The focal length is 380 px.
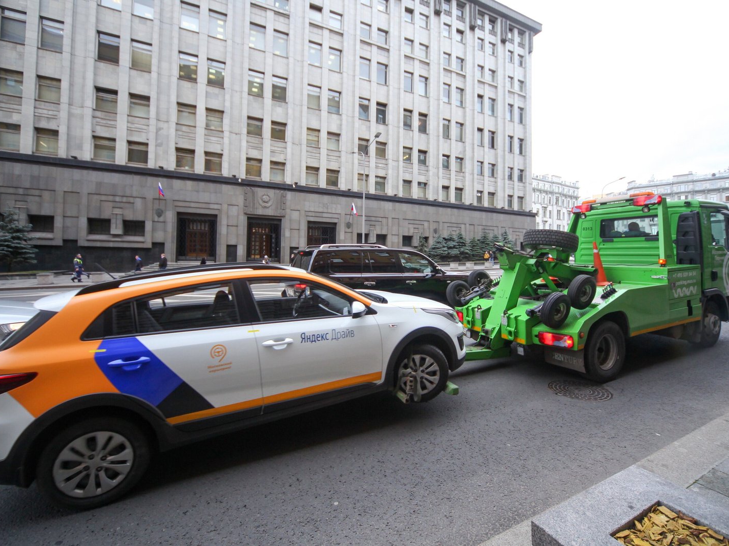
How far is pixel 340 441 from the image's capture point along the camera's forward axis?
12.3ft

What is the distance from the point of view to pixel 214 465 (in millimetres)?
3337

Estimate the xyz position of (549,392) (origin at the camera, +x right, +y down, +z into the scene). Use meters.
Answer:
(2.43, 1.58, 5.16)

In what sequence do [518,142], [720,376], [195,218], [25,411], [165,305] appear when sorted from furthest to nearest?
[518,142]
[195,218]
[720,376]
[165,305]
[25,411]

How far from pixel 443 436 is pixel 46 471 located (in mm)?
3322

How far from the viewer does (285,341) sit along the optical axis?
3426 mm

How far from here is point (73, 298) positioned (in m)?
2.97

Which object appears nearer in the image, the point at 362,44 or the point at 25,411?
the point at 25,411

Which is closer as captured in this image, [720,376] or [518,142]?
[720,376]

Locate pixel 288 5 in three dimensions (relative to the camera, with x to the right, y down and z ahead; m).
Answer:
(-6.01, -20.95, 29.72)

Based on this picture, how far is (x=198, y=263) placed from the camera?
25825 millimetres

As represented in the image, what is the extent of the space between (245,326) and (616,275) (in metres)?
6.19

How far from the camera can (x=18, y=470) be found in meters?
2.53

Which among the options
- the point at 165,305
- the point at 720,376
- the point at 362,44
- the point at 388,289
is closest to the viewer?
the point at 165,305

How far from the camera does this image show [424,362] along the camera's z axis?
4350mm

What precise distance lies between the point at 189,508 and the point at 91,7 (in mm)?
32478

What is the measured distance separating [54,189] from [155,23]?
1296 cm

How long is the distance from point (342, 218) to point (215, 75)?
13.9 meters

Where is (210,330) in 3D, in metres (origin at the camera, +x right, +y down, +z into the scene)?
(-1.33, 0.49, 3.23)

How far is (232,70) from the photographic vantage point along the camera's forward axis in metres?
27.5

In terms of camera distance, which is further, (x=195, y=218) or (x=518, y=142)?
(x=518, y=142)

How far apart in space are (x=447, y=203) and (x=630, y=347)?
104 ft

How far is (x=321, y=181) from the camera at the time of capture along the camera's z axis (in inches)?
1212
